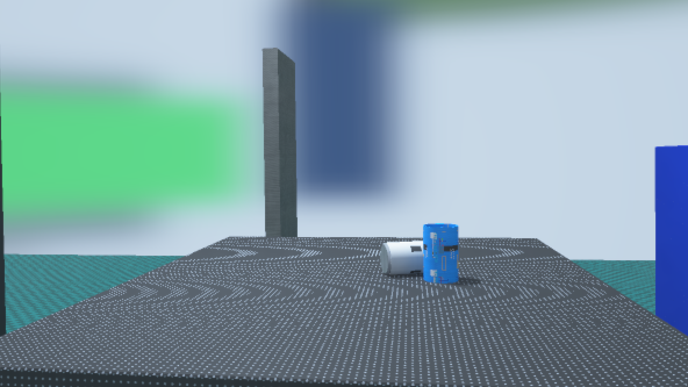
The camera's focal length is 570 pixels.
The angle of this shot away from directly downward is 86 degrees.
